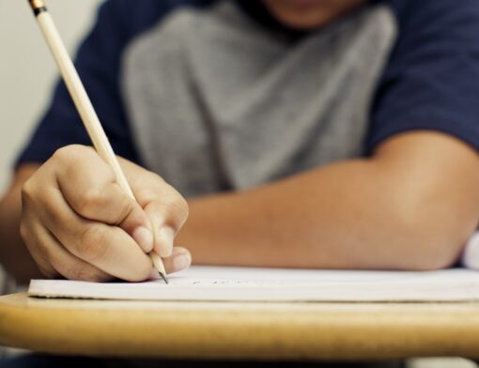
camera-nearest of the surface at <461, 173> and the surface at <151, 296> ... surface at <151, 296>
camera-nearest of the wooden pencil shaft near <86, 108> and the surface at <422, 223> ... wooden pencil shaft near <86, 108>
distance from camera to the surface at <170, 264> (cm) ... 48.2
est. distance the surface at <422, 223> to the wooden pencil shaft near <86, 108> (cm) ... 25.1
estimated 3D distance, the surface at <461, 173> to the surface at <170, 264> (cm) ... 25.6
